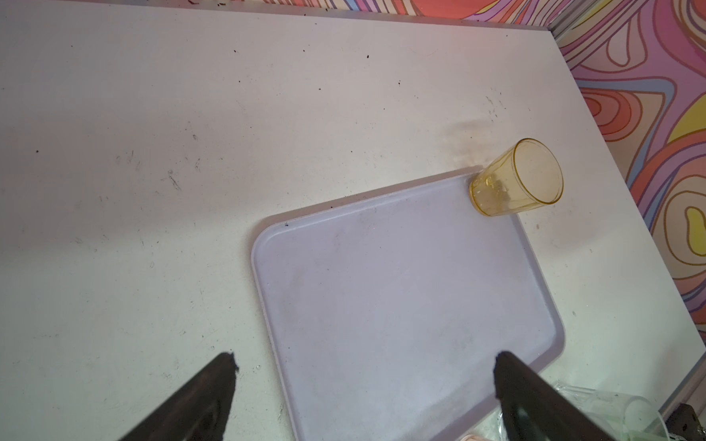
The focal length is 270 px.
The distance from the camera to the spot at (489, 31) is 524mm.
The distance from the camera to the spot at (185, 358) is 246mm.
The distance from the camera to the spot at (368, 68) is 397mm.
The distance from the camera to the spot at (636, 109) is 548mm.
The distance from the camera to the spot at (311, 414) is 262mm.
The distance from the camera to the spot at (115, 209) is 259mm.
